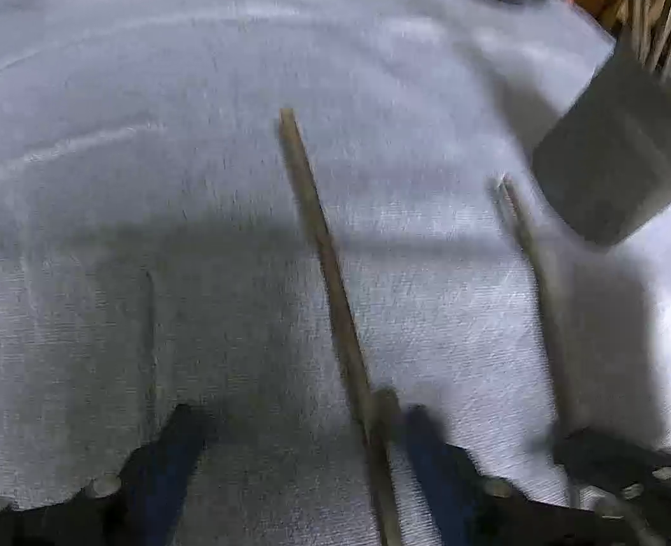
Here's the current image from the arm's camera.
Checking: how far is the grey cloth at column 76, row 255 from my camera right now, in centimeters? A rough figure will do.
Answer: About 13 centimeters.
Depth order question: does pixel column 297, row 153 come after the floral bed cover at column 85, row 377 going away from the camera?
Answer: Floral bed cover not visible.
